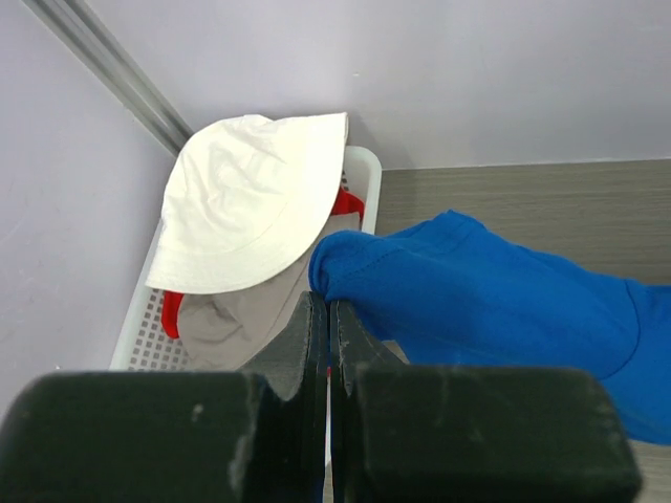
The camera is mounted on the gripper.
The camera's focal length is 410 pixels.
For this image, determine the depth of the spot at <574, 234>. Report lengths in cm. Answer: Somewhere near 48.2 centimeters.
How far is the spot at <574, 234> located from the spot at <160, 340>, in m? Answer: About 0.506 meters.
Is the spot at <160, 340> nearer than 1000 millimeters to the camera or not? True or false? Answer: true
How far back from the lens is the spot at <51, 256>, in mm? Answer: About 387 millimeters.
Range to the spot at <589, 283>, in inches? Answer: Approximately 7.1 inches.
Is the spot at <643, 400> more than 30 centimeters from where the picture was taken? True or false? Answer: false
